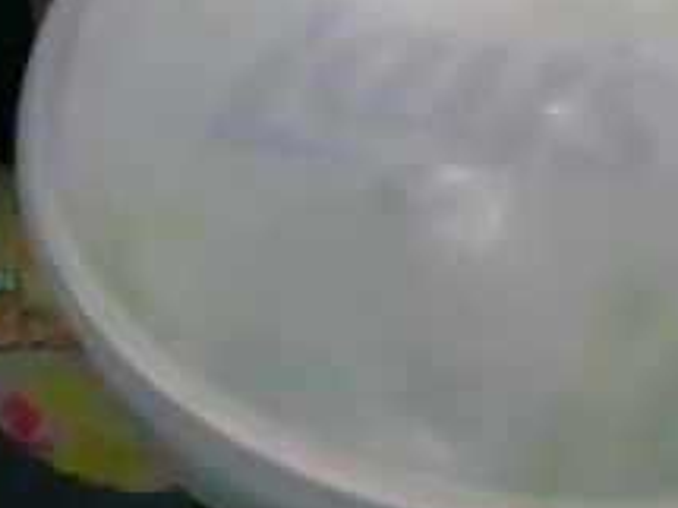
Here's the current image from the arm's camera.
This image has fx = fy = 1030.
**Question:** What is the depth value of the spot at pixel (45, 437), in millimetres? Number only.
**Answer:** 525

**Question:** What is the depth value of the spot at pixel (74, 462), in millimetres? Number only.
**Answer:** 536

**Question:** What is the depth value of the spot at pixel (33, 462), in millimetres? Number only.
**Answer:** 611

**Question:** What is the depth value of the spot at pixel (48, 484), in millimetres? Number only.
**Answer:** 601

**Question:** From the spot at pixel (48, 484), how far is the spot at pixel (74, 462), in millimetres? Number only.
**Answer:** 75

